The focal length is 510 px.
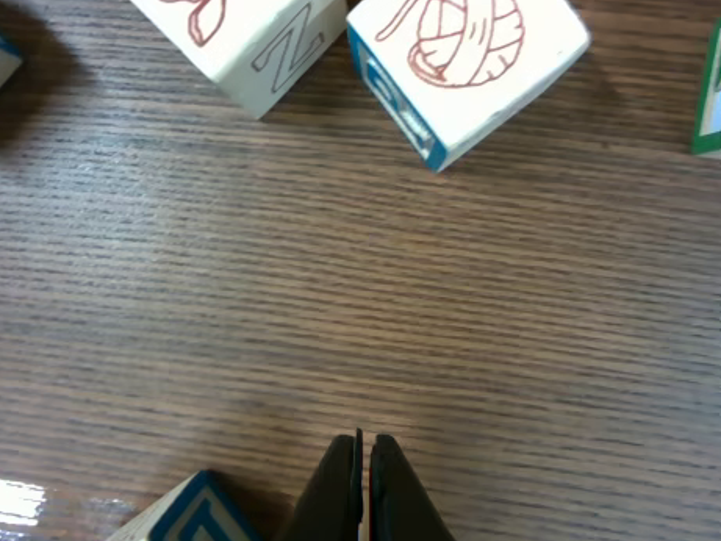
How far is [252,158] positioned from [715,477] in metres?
0.129

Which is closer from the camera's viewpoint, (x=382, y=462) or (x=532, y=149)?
(x=382, y=462)

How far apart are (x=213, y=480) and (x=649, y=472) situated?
103 millimetres

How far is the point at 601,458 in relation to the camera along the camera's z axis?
0.381ft

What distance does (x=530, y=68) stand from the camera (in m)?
0.083

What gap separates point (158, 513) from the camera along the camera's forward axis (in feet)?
0.343

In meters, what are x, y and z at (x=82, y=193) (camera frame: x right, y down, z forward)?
(-0.066, -0.018, 0.120)

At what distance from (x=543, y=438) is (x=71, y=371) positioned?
11.4 cm

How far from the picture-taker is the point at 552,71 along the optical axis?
0.083 meters

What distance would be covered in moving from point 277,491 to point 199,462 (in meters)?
0.020

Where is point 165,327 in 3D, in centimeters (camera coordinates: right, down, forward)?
(-4.6, 1.4, 12.1)

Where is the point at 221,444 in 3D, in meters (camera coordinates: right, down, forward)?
(-0.033, 0.042, 0.122)

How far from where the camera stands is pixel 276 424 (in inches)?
4.75

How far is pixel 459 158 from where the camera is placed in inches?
4.47

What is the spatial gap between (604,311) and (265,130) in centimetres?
8.7

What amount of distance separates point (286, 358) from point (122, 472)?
5.1cm

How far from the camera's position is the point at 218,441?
0.400ft

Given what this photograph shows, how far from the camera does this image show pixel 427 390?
0.118 meters

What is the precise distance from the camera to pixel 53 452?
0.411 ft

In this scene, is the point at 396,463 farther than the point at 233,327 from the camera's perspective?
No
